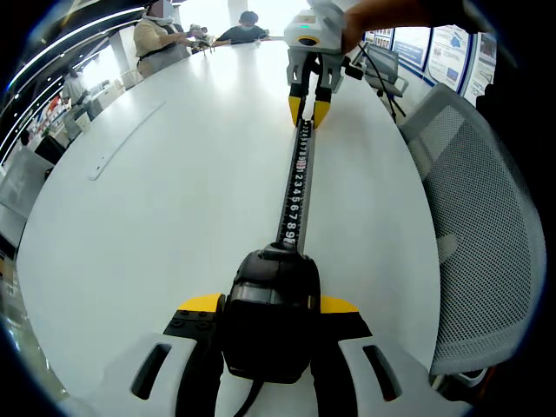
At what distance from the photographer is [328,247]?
0.173 m

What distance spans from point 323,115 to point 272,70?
1.309 feet

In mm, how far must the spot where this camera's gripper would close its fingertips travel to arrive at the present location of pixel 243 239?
79

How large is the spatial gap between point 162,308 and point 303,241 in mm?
155

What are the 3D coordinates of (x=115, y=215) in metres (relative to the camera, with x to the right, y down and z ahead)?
(-0.233, 0.003, 0.196)

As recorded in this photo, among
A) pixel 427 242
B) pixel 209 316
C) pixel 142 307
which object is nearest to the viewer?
pixel 209 316

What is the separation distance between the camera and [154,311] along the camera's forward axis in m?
0.136

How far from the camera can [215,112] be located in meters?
0.317

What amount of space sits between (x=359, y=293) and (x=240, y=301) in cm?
13.0

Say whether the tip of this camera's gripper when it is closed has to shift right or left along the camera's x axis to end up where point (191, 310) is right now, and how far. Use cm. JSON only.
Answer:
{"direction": "left", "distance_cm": 4.8}

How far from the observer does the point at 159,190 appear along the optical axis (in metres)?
0.215

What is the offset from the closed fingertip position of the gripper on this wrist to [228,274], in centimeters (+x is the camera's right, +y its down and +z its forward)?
(-4.6, -0.1, 4.5)

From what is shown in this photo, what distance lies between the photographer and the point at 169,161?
0.245 metres

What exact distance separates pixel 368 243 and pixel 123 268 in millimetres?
279

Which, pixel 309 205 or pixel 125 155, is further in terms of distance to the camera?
pixel 125 155

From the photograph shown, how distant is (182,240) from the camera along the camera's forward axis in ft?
0.584

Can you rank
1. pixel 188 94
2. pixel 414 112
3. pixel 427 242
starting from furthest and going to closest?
pixel 188 94 → pixel 414 112 → pixel 427 242

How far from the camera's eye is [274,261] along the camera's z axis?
80 millimetres

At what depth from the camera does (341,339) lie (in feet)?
0.209

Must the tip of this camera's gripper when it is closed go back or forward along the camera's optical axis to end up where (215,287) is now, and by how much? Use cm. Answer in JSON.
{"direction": "forward", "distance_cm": 3.8}

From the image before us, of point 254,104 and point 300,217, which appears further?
point 254,104

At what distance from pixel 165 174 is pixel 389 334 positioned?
0.337 m

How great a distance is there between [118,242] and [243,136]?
0.238 meters

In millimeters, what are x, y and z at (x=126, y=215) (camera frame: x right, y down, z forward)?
(-204, 4, 195)

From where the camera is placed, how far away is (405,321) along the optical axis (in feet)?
0.413

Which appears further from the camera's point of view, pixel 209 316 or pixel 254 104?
pixel 254 104

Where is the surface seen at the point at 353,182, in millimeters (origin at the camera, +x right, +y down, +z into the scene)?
(99, -38, 214)
